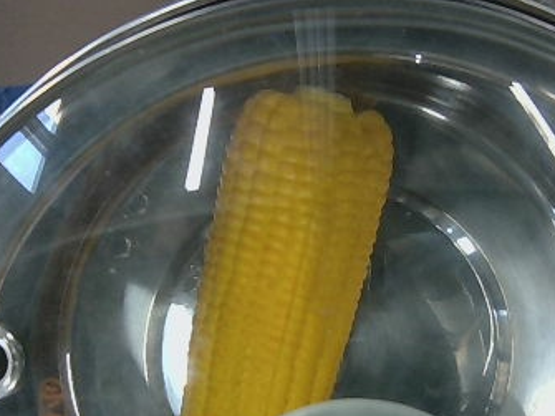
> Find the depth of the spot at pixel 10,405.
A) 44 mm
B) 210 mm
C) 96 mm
B)
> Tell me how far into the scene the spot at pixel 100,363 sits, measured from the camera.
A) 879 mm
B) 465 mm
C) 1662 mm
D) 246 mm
D)
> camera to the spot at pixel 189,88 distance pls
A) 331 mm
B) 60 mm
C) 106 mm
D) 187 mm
D)
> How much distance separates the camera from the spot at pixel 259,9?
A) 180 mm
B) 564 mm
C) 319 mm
A)
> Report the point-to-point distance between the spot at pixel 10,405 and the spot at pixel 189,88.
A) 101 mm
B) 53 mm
A)
